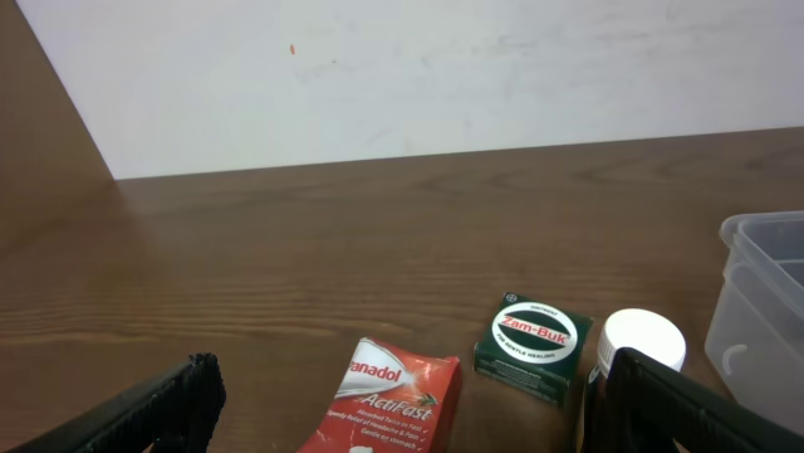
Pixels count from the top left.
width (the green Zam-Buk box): 0.061 metres
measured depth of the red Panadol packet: 0.229 metres
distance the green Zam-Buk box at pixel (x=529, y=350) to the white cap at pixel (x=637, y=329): 0.106 metres
